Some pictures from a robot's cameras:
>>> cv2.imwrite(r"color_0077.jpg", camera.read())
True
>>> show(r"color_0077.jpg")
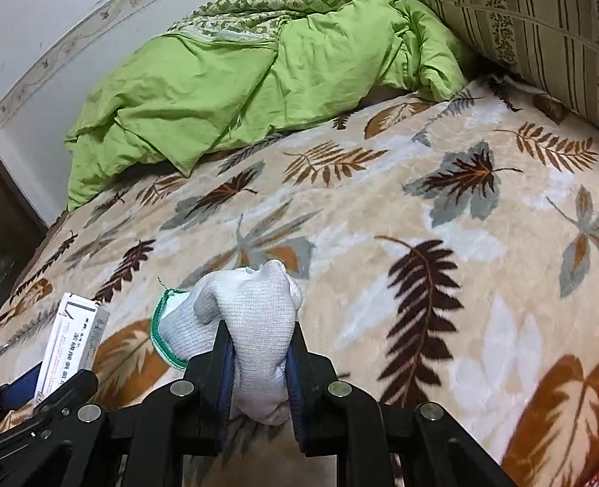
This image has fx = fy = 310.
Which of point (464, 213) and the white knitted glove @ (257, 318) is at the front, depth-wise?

The white knitted glove @ (257, 318).

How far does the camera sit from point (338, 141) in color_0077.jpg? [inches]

19.1 inches.

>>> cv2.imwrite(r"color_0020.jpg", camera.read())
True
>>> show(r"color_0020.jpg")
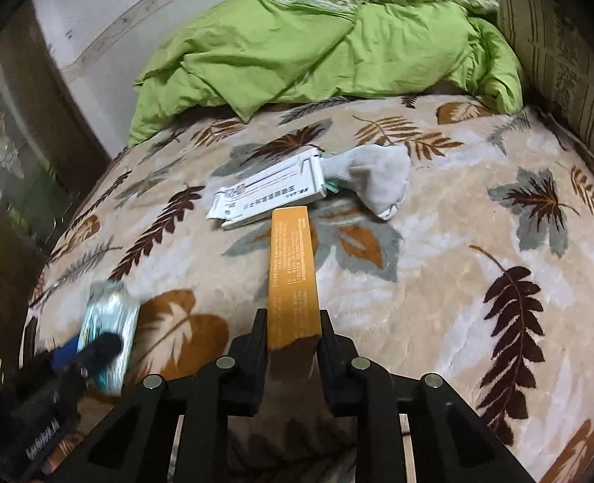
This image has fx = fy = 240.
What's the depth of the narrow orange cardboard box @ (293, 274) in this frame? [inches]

4.8 inches.

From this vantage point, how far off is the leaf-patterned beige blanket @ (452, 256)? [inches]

6.4 inches.

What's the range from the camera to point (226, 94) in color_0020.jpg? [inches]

16.0 inches.

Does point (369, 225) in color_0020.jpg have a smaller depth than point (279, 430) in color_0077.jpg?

No.

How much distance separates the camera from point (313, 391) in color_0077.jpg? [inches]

3.0 inches.

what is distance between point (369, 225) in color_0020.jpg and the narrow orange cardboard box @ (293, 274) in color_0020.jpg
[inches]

4.3 inches.

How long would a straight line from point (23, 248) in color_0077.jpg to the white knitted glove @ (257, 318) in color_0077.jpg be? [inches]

49.0 inches.

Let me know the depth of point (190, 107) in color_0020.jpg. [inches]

21.7 inches.

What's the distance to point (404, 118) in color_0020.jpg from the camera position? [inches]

12.8 inches.

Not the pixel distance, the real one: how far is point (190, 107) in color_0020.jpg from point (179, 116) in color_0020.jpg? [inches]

1.5 inches.

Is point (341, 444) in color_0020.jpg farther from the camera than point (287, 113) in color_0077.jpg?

No.

